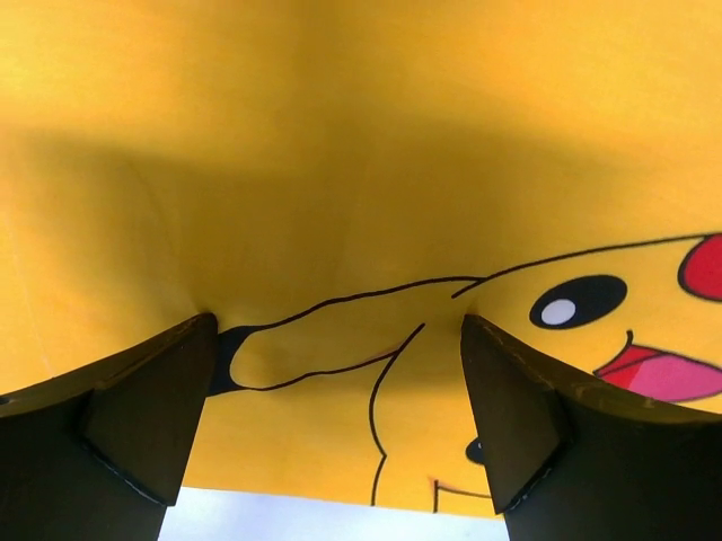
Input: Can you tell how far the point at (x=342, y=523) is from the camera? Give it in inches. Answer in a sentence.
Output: The distance from the camera to the point at (x=342, y=523) is 9.2 in.
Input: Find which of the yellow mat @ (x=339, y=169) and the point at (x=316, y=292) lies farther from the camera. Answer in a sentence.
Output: Given the yellow mat @ (x=339, y=169) and the point at (x=316, y=292), the farther one from the lens is the point at (x=316, y=292).
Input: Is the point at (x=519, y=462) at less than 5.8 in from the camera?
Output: yes
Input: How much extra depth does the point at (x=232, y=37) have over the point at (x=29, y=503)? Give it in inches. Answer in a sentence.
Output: Subtracting the depth of the point at (x=29, y=503) from that of the point at (x=232, y=37) gives 1.1 in.
